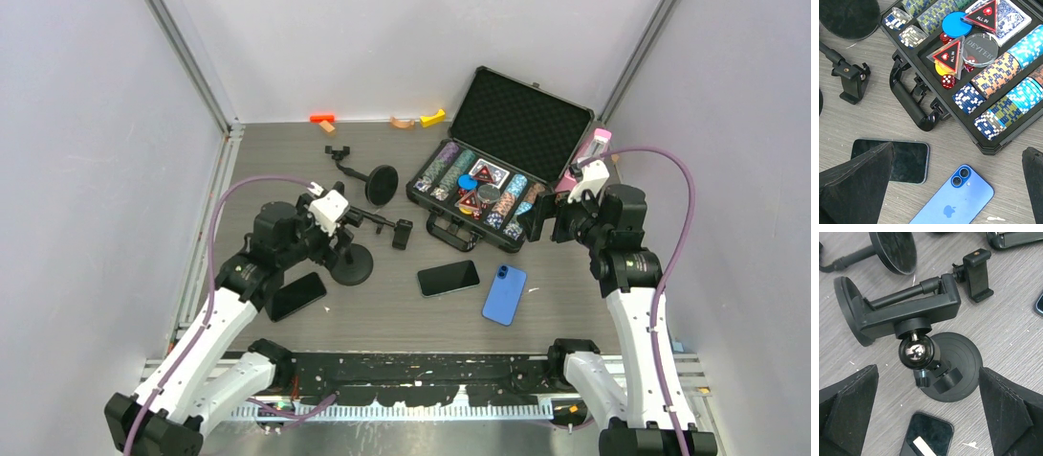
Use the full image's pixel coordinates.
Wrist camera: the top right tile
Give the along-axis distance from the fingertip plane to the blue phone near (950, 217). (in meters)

Approximately 0.029 m

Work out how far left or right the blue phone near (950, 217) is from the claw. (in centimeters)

Left: 1.4 cm

